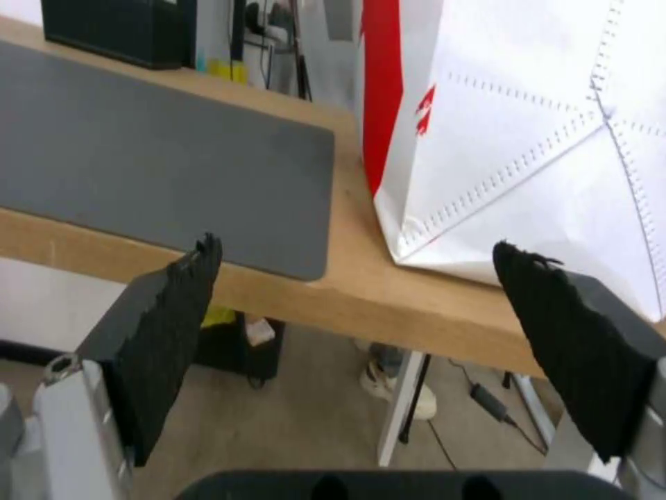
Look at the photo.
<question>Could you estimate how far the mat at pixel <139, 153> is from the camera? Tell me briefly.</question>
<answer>Around 11.2 inches.</answer>
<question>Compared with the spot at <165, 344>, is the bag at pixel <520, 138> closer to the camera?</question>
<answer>no</answer>
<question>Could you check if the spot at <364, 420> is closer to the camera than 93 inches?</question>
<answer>yes</answer>
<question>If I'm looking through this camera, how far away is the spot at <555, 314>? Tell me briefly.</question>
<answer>3.8 inches, roughly.</answer>
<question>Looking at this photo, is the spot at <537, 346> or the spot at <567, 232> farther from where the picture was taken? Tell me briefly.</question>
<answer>The farther one is the spot at <567, 232>.</answer>
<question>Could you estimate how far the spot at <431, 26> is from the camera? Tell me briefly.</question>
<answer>The depth is 7.9 inches.</answer>
